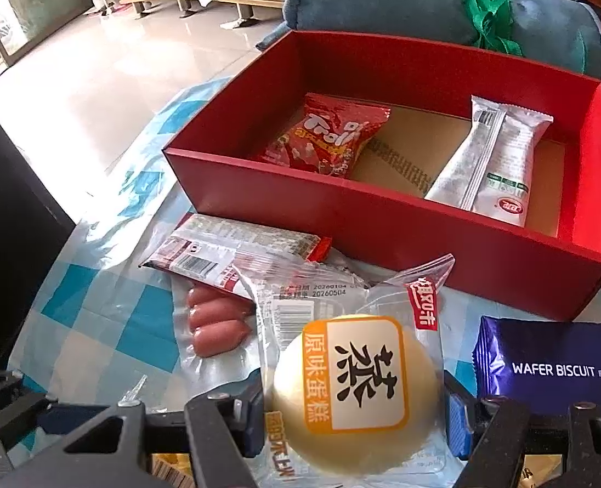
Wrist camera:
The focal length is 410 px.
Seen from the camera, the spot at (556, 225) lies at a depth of 24.2 cm.
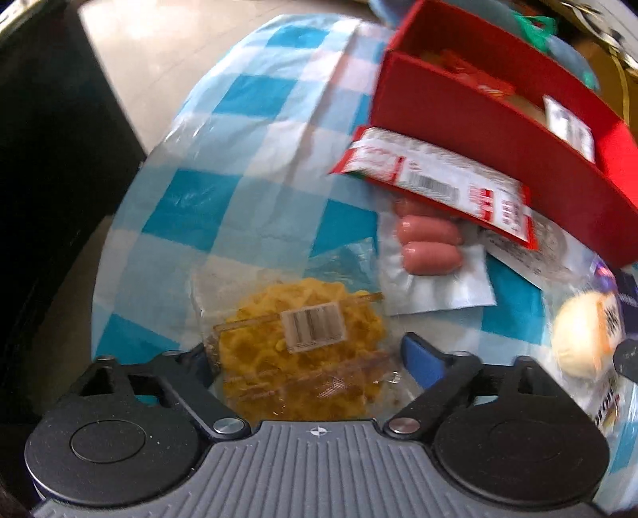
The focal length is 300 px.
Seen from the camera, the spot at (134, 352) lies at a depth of 14.4 cm.
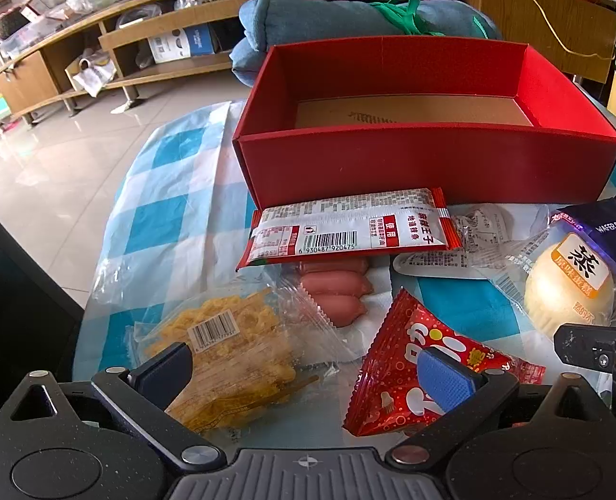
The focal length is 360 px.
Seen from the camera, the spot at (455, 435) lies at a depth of 6.1 cm.
